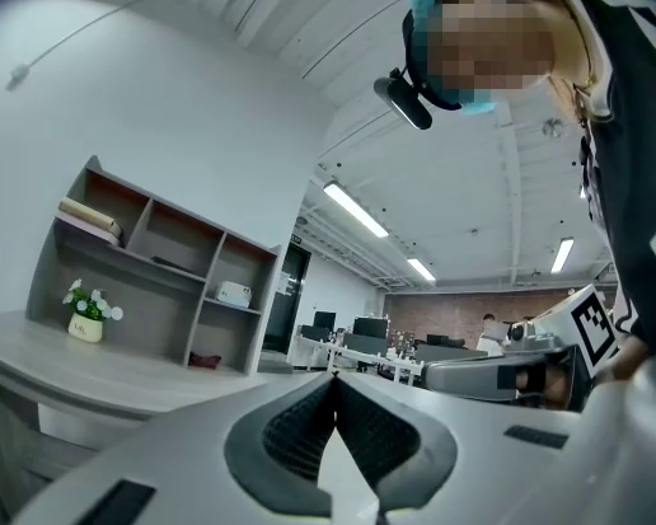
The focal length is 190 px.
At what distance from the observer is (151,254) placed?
0.614 metres

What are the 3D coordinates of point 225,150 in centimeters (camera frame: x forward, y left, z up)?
(88.0, 53.6, 60.1)

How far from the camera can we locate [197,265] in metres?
0.737

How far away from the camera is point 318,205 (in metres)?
2.864

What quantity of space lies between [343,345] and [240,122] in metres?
2.978

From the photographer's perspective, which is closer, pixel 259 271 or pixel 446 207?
pixel 259 271

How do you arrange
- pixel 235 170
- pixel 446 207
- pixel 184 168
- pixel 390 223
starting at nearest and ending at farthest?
pixel 184 168
pixel 235 170
pixel 446 207
pixel 390 223

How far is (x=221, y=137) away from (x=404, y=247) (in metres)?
3.590

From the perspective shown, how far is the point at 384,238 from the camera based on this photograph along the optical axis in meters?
3.317

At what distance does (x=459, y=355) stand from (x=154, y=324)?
2507mm

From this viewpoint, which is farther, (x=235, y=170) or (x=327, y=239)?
(x=327, y=239)

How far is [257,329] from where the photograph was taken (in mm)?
780

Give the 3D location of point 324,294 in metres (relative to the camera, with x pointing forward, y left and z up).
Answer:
(4.398, 0.075, -0.740)

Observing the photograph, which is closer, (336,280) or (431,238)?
(431,238)

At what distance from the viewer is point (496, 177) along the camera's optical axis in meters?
1.740

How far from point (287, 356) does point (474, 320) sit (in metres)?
4.429

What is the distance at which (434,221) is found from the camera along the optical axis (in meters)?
2.820

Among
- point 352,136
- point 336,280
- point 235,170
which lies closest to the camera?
point 235,170

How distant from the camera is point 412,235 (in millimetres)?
3344

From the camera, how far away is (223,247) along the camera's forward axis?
0.826 metres

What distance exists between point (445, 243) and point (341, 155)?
8.091ft

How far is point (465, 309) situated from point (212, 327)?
17.103ft

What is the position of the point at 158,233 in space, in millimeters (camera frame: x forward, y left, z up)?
(638, 695, 135)
